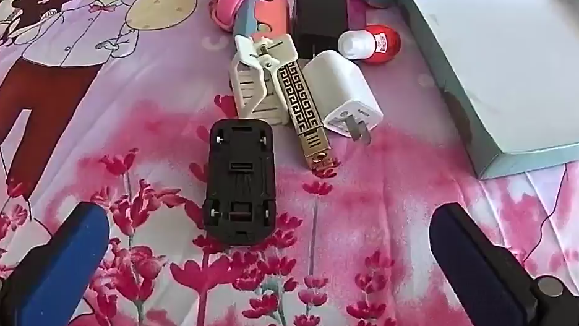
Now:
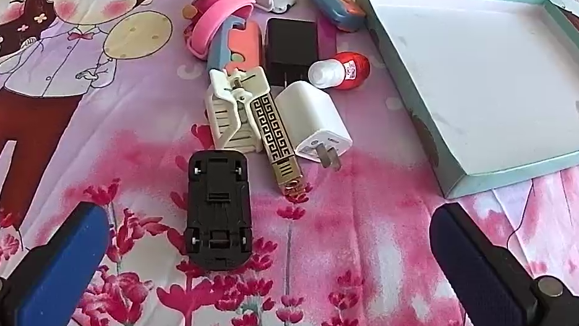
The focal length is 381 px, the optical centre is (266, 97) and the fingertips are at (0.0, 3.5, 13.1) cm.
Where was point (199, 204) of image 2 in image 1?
[220, 174]
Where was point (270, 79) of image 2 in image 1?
[297, 48]
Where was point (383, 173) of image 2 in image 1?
[414, 150]
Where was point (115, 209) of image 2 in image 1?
[130, 179]
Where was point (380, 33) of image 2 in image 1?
[410, 9]
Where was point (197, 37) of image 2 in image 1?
[223, 7]
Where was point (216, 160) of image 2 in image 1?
[240, 128]
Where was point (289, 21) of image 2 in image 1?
out of view
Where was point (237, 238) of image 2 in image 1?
[260, 211]
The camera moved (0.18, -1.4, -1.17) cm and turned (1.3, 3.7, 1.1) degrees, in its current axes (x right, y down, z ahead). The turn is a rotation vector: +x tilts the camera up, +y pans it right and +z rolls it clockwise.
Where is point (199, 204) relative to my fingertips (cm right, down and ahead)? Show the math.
Same point in image 1: (220, 174)
Lens distortion: too large to triangulate
Depth by eye ~ 19.7 cm
Right of the camera ~ -3.6 cm
Down from the camera ~ 5.8 cm
Offset = (right, down, depth) - fingertips = (-3.6, 5.8, 19.7) - (0.0, 3.5, 13.1) = (-3.6, 2.3, 6.6) cm
Between the fingers? no
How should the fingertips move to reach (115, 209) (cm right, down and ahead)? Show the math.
Same point in image 1: (130, 179)
Lens distortion: too large to triangulate
Depth by eye ~ 20.7 cm
Right of the camera ~ -9.0 cm
Down from the camera ~ 6.7 cm
Offset = (right, down, depth) - fingertips = (-9.0, 6.7, 20.7) - (0.0, 3.5, 13.1) = (-9.0, 3.2, 7.6) cm
Between the fingers? no
